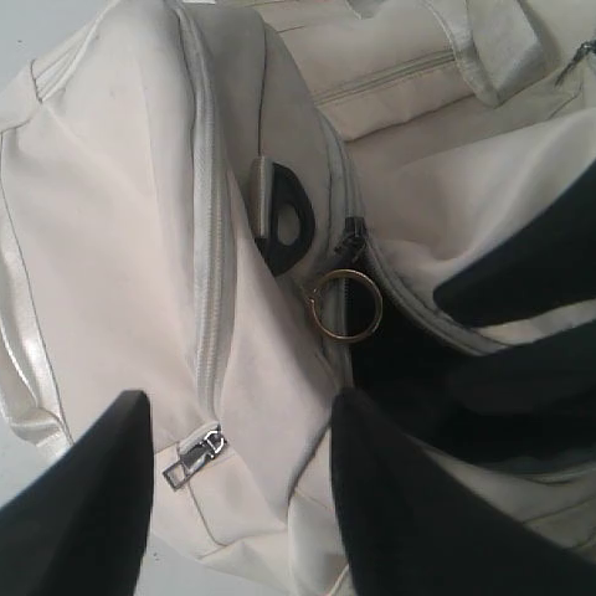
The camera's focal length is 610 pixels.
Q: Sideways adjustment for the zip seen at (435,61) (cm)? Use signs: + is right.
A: 14.3
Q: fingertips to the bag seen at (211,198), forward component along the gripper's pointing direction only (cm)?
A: 9.9
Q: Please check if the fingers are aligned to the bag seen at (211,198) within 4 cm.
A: yep
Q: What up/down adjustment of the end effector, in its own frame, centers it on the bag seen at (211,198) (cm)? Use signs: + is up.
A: 2.3
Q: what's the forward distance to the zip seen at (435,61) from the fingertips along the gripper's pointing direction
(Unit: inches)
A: 14.3
